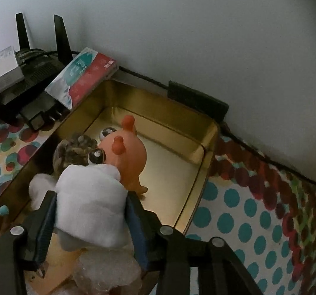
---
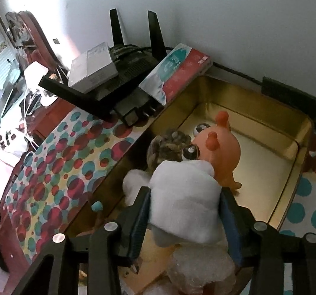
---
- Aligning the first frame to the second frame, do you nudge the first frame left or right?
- Right
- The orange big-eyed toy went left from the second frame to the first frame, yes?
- Yes
